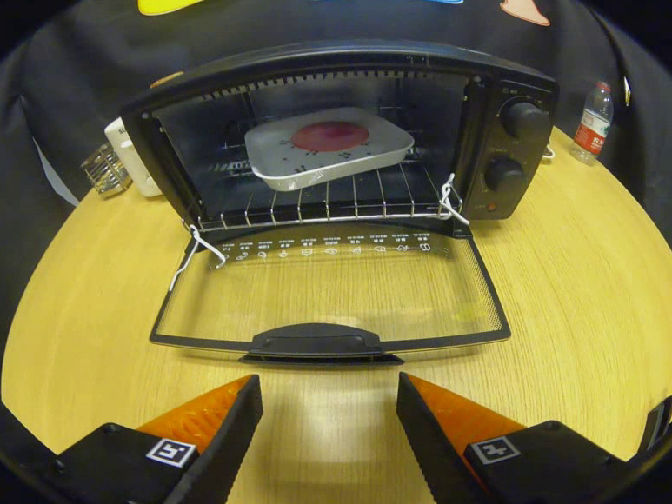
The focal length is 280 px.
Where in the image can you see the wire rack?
[326, 201]

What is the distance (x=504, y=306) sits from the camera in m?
0.200

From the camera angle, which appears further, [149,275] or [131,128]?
[149,275]

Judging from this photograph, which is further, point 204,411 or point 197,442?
point 204,411

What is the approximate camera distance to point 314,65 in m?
0.130

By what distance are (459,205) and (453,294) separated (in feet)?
0.286

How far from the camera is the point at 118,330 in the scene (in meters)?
0.209

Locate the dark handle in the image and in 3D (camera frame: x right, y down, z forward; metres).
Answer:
(317,341), at (-0.011, 0.060, 0.156)

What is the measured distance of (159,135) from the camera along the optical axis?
0.166 meters

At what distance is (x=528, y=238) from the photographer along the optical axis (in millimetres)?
255

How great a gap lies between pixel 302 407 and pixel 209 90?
247 millimetres

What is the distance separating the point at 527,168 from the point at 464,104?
8.8 centimetres

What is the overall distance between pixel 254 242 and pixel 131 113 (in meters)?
0.191

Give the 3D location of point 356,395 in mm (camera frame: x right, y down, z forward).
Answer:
(14, 107, 160)

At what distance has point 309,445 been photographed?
0.134 metres

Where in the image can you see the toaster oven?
(343,135)

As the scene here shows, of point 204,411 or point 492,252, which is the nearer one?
point 204,411

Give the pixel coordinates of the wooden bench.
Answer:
(595, 295)

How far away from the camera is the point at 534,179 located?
0.347 m

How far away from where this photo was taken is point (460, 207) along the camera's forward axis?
8.82 inches

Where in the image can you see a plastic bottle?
(593, 122)

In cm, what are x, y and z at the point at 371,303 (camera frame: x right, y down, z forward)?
(2.8, 4.6, 21.3)
